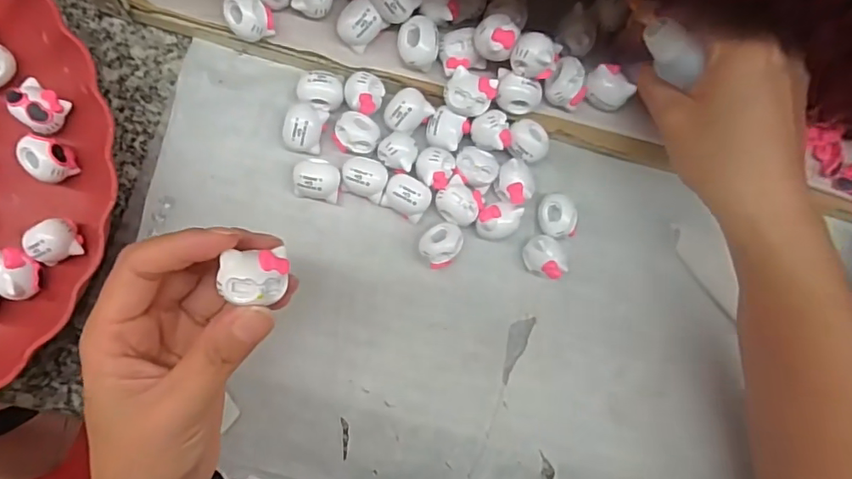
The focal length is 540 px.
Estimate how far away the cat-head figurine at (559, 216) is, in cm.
30.5
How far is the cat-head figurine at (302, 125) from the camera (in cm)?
29.3
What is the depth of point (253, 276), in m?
0.192
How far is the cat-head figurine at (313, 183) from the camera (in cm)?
29.3
